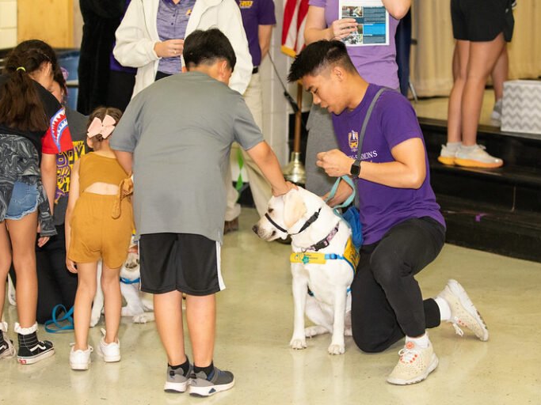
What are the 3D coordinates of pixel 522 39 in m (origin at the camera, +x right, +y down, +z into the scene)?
(2.52, -1.64, 14.14)

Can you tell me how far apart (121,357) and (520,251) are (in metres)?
3.07

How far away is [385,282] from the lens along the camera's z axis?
542cm

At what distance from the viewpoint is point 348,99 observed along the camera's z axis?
221 inches

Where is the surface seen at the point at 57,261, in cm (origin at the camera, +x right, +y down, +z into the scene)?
(-100, 28, 667)

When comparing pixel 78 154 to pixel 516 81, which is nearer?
pixel 78 154

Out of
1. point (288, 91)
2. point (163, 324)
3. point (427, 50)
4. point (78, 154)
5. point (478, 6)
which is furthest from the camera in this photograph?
point (427, 50)

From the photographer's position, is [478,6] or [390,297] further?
[478,6]

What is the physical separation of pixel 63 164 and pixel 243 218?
3.36 meters

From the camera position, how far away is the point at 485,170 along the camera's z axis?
8.79 m

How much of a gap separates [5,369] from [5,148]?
35.6 inches

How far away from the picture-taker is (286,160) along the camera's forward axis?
1040 centimetres

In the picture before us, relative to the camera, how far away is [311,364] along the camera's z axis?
578 cm

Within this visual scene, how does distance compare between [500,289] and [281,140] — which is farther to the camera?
[281,140]

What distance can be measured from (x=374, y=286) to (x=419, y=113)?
5.30m

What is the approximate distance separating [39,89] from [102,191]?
477 mm

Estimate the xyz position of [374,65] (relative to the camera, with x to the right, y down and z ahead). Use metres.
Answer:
(0.49, -0.64, 6.63)

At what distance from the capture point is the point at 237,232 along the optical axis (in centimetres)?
914

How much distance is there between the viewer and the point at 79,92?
8571mm

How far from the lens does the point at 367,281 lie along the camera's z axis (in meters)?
5.82

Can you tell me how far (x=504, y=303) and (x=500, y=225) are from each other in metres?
1.39

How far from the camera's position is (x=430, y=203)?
18.9ft

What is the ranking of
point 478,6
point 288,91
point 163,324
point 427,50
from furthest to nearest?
point 427,50 → point 288,91 → point 478,6 → point 163,324
